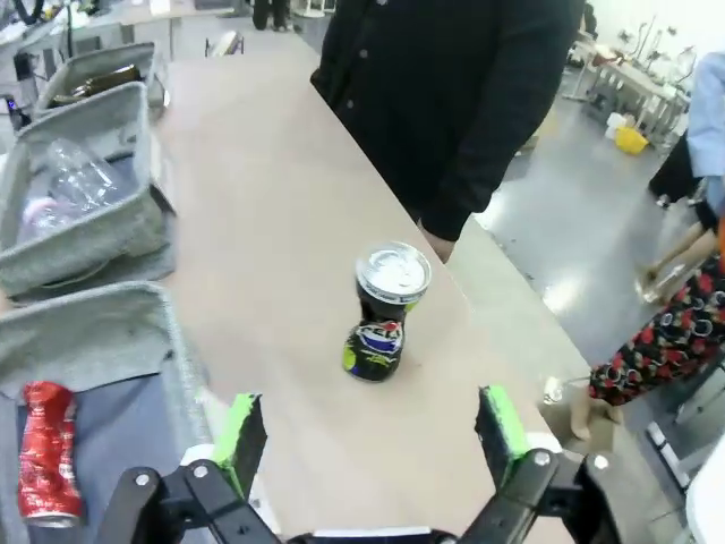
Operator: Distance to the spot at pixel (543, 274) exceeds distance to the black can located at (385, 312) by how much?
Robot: 1400 mm
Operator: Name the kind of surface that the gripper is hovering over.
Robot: A light beige tabletop.
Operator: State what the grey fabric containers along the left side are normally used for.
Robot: They are normally used for storing or sorting items.
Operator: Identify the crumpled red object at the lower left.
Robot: It is a crushed red drink can.
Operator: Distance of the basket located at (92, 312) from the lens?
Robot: 293 mm
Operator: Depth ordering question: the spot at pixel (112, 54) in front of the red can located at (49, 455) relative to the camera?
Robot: no
